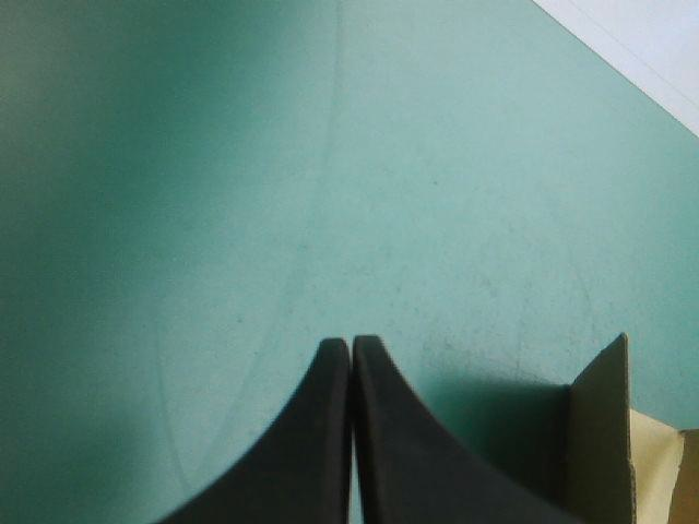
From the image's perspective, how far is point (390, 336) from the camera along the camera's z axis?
30.7 cm

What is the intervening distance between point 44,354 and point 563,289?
0.330 meters

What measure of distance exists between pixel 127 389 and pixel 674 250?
18.47 inches

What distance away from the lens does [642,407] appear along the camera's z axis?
1.280 ft

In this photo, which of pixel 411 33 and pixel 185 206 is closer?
pixel 185 206

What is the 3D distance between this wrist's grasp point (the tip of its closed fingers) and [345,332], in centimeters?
17.5

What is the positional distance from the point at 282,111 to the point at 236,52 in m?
0.044

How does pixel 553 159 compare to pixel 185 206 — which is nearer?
pixel 185 206

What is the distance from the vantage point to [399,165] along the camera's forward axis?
360mm

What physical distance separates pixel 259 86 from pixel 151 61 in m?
0.062

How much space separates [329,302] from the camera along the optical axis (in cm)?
29.5

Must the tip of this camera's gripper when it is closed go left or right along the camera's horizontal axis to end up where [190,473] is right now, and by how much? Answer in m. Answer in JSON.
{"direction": "left", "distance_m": 0.067}

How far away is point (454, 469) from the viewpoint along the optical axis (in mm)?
69

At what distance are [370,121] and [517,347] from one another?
17.7 centimetres

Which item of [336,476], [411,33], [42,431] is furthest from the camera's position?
[411,33]

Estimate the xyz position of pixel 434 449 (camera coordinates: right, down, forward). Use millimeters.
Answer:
(12, 29, 74)

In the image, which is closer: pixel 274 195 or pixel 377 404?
pixel 377 404

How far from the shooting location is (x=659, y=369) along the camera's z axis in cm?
41.6

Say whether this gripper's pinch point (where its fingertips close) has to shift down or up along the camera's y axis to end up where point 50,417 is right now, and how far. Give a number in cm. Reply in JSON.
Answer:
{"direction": "down", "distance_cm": 4.0}

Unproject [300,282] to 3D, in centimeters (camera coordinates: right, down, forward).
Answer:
(-2.4, 2.5, 29.1)

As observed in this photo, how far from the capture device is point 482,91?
435 mm

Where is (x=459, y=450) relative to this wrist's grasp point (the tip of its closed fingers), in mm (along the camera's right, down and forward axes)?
(14, -2, -45)

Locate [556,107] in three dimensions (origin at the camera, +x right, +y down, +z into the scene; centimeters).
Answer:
(18.7, -11.3, 48.1)

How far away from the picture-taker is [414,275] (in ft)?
1.088

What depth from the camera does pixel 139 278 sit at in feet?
0.822

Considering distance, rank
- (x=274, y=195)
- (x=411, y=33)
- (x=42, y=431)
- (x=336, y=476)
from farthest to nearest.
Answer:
1. (x=411, y=33)
2. (x=274, y=195)
3. (x=42, y=431)
4. (x=336, y=476)

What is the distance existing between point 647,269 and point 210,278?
0.373 metres
